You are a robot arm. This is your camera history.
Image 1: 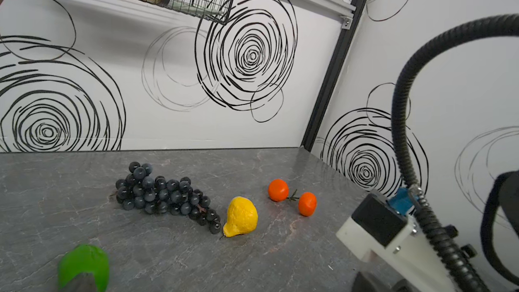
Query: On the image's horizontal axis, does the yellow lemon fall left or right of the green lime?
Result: Right
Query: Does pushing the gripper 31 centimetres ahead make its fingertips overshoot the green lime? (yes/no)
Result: Yes
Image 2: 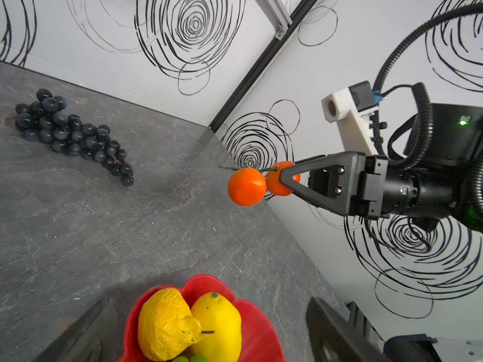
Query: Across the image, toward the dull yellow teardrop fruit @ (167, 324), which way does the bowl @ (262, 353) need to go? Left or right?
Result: Left
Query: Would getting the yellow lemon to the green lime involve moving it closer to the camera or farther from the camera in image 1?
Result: Closer
